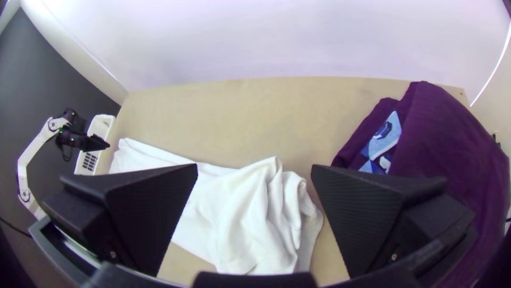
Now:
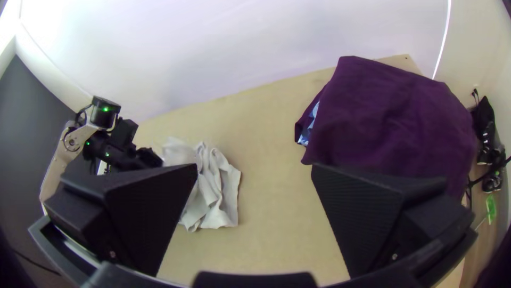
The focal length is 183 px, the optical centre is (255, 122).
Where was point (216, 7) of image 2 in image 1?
out of view
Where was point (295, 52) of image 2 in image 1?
[339, 44]
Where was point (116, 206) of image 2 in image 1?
on the gripper
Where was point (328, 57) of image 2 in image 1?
[374, 60]
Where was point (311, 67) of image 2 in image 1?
[351, 66]
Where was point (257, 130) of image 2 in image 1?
[276, 140]
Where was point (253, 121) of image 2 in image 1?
[272, 126]
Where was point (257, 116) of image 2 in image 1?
[279, 120]
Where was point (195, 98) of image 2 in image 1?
[201, 71]
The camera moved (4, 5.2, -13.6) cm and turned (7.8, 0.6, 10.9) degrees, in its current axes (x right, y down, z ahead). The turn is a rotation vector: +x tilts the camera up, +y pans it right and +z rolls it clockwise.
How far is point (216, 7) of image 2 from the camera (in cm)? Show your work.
Match in image 1: out of view, so can't triangulate
Depth by eye ≈ 44.2 cm
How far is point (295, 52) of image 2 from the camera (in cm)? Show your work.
Match in image 1: (339, 44)
Lens distortion: too large to triangulate
Depth by eye ≈ 56.4 cm
